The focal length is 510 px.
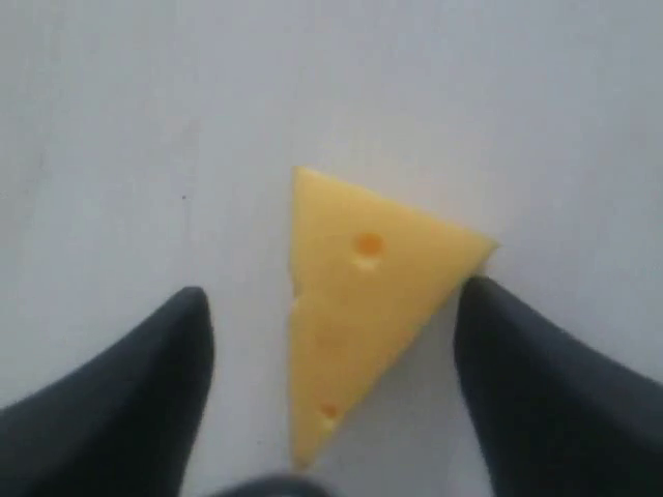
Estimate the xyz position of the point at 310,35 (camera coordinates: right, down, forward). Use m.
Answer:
(-0.006, -0.059, 0.158)

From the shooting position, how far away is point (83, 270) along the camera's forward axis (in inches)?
6.76

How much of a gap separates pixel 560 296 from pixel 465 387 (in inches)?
1.58

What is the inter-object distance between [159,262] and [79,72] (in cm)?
7.3

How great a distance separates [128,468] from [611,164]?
13.0 centimetres

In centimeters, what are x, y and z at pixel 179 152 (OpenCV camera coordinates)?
(-4.9, -2.4, 16.6)

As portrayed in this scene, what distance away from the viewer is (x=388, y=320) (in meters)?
0.121

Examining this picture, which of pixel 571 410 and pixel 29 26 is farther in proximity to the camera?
pixel 29 26

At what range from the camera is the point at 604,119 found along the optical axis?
0.135 metres

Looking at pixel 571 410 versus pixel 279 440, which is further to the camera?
pixel 279 440

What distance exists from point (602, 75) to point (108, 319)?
6.45 inches

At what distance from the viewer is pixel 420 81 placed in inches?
5.84

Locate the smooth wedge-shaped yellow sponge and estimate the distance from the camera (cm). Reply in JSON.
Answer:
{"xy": [363, 300], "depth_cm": 12.0}

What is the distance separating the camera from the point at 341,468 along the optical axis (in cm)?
14.6

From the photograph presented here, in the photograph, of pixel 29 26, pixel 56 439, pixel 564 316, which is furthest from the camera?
pixel 29 26

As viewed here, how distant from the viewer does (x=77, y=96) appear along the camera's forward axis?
178mm

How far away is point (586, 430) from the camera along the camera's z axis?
0.207 feet

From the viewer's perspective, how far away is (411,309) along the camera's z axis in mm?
121
